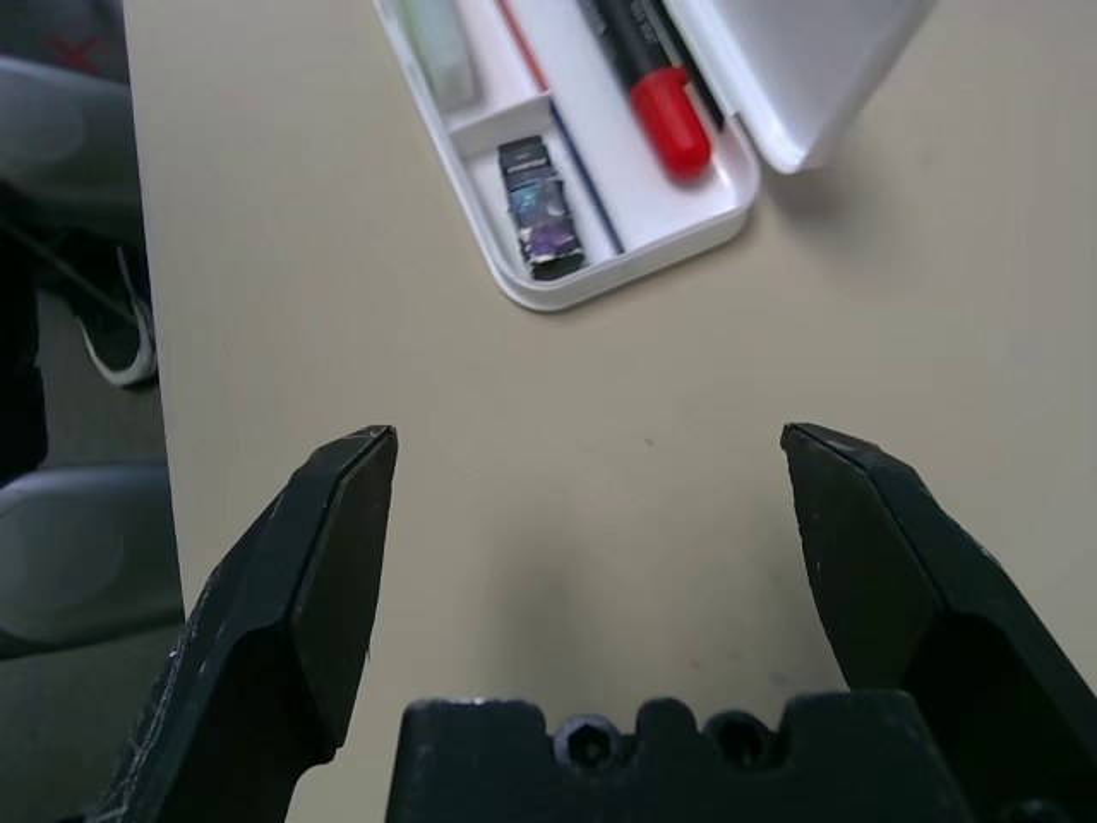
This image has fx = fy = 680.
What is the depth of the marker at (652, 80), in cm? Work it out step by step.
Actual span: about 1.8 cm
Endpoints: (627, 93), (679, 67)
Apparent span = sqrt((679 - 627)^2 + (93 - 67)^2) = 58 px
Distance from the camera = focal length * actual span / apparent span = 680 * 1.8 / 58 = 21.1 cm
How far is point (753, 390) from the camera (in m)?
0.211
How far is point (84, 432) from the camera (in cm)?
99.8
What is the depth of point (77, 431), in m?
1.000
